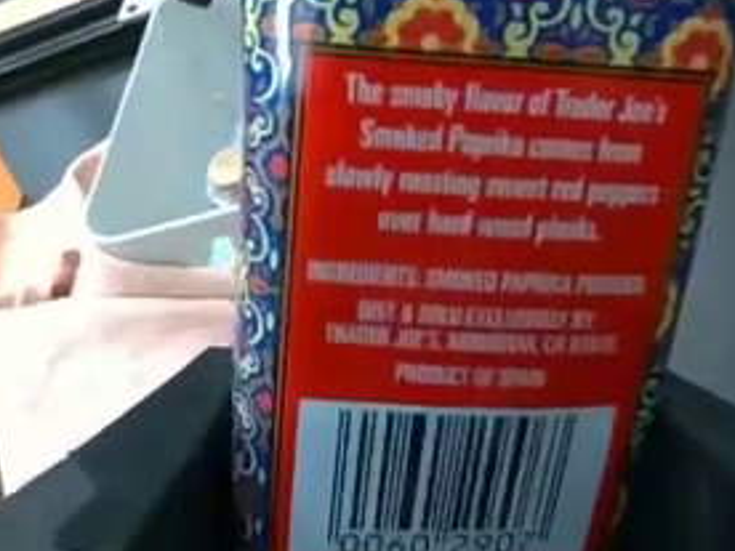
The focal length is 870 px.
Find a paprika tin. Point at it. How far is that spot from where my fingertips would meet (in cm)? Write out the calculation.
Where the fingertips would meet: at (423, 385), depth ≈ 11.0 cm
Paprika tin: at (483, 254), depth ≈ 7.1 cm
Forward = object depth - fingertip depth = 7.1 - 11.0 = -3.9 cm
Right of the fingertips ≈ 0.1 cm
Down from the fingertips ≈ -1.7 cm
Distance = √(forward² + right² + down²) = √((-3.9)² + 0.1² + (-1.7)²) = 4.3 cm
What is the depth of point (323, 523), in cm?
7.9
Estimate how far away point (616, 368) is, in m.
0.076
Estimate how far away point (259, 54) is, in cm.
6.9
